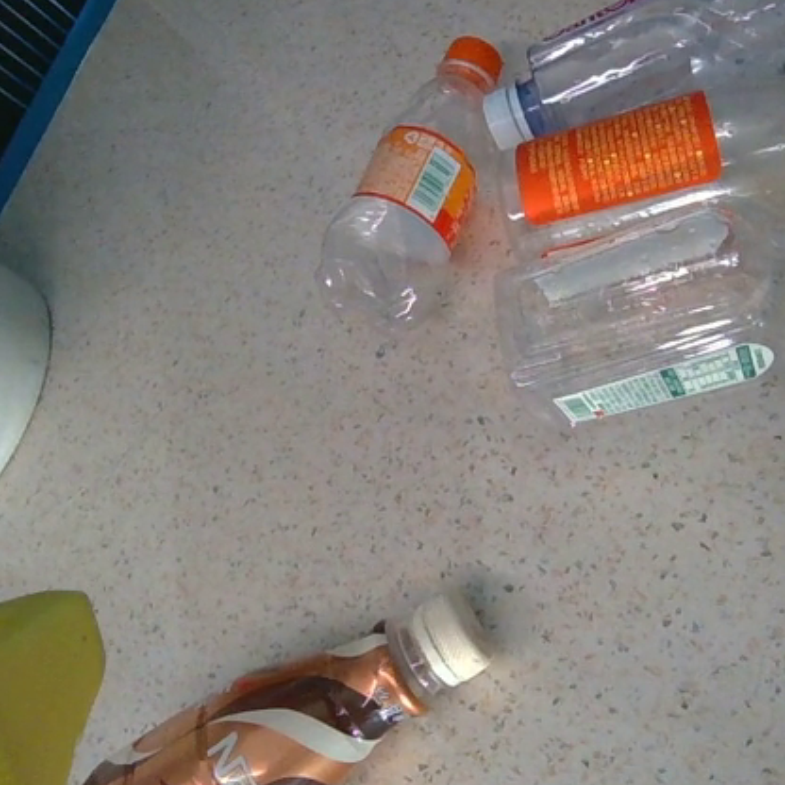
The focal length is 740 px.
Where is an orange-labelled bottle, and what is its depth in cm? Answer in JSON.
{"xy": [676, 148], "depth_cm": 27.2}
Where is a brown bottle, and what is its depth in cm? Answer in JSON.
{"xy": [261, 742], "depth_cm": 25.7}
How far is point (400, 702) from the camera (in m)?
0.266
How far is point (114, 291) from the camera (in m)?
0.507
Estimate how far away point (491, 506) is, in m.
0.312
